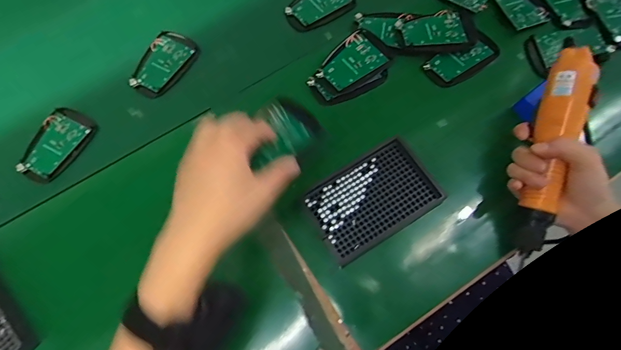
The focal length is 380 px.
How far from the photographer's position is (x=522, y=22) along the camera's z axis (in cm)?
49.4

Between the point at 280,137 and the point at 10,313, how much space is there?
1.100ft

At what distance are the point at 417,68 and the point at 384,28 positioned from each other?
0.071 meters

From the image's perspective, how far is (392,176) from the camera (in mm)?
426

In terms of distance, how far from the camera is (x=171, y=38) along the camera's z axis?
0.523 meters

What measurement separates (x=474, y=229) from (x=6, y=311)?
51.7 centimetres

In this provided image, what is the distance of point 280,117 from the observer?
0.365 meters

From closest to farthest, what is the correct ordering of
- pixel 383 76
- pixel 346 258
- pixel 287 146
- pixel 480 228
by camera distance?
1. pixel 287 146
2. pixel 346 258
3. pixel 480 228
4. pixel 383 76

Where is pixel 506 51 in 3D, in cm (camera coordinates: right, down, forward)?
(25.5, -16.1, 49.2)

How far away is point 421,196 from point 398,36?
221 mm

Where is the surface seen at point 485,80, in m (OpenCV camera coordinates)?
(0.222, -0.119, 0.480)

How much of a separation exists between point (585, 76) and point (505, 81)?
12.3cm

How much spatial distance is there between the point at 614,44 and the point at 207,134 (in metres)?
0.525

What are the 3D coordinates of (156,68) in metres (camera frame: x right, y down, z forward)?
(-0.205, -0.142, 0.504)

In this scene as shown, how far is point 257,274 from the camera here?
1.472 ft

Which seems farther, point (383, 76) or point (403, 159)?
point (383, 76)

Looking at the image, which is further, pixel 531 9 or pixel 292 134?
pixel 531 9

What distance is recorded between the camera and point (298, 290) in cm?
40.0

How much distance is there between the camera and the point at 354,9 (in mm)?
522

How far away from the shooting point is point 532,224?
1.232ft

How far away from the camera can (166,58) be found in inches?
20.00

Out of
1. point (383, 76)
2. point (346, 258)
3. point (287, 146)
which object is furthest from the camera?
point (383, 76)

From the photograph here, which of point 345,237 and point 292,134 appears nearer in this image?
point 292,134
